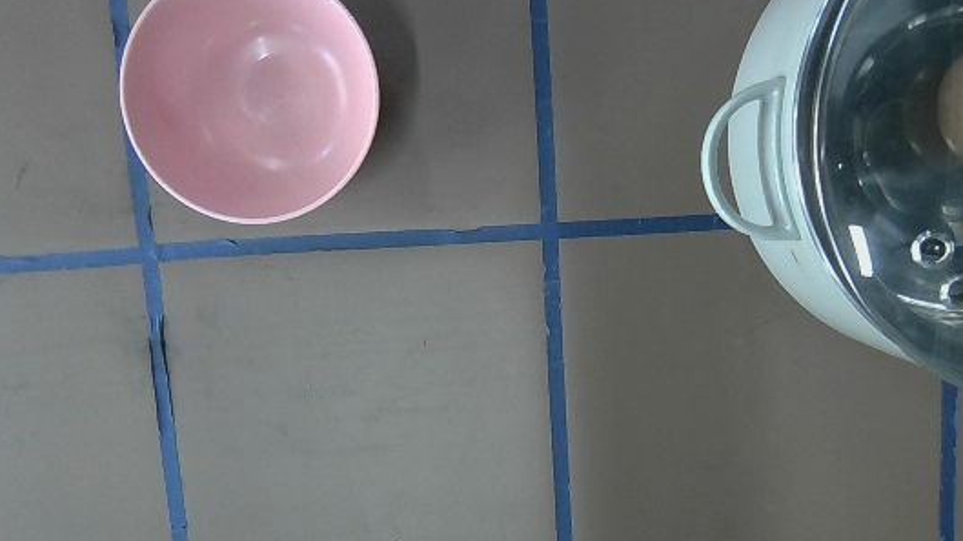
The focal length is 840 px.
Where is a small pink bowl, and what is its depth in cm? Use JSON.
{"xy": [250, 73], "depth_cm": 47.6}
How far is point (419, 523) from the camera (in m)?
0.52
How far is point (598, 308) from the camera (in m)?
0.51
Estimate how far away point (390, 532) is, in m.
0.52
